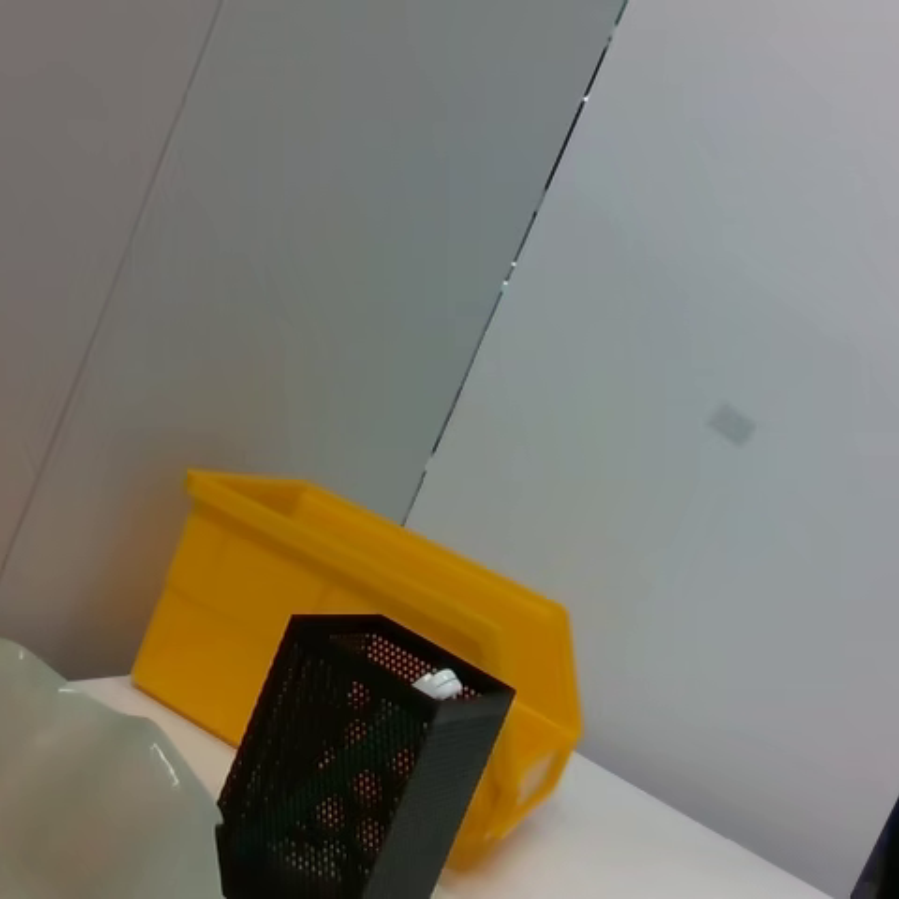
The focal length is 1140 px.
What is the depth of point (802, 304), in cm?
81.3
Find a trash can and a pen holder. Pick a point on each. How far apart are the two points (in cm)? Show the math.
Trash can: at (330, 581), depth ≈ 54.9 cm
Pen holder: at (349, 787), depth ≈ 41.7 cm
Offset in the image plane ≈ 6.1 cm
Depth offset = 54.9 - 41.7 = 13.2 cm
Straight-line distance = √(offset in the image plane² + depth offset²) = √(6.1² + 13.2²) = 14.5 cm
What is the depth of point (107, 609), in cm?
63.9
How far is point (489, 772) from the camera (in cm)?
50.9
